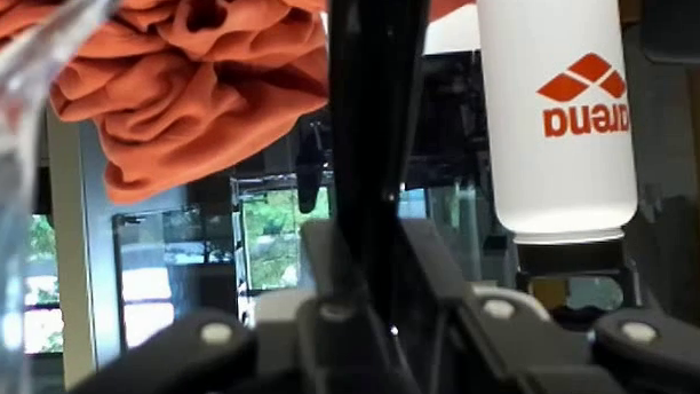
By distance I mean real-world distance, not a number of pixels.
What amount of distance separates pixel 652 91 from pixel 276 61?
158.87 inches

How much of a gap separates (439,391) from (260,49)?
0.50 m

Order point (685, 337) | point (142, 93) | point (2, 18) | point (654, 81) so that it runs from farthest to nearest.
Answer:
point (654, 81), point (142, 93), point (2, 18), point (685, 337)

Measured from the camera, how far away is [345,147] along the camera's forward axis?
0.15 m

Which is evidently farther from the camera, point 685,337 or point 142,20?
point 142,20

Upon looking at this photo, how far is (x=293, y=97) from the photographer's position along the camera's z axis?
680 mm

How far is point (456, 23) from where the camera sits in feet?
2.61

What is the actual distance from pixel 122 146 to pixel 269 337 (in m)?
0.49

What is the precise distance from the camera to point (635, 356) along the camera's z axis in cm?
12.3

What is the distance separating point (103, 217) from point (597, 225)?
355.0 centimetres

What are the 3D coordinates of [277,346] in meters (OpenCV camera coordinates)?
(-0.011, 0.022, 0.127)

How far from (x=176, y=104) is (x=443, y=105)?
465.6cm

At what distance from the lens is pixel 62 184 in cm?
367.6

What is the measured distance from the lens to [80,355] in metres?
3.66

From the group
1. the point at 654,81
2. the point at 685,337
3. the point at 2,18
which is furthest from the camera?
the point at 654,81

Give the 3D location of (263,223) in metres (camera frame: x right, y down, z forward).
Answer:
(-0.545, 0.168, 5.239)

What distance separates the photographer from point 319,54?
0.70 meters

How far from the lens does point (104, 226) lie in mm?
3872

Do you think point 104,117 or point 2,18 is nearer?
point 2,18

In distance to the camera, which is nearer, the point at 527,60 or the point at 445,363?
the point at 445,363

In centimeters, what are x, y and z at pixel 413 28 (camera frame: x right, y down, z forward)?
(1.0, -2.8, 14.4)

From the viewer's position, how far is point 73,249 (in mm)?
3650

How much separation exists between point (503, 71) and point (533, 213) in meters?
0.09
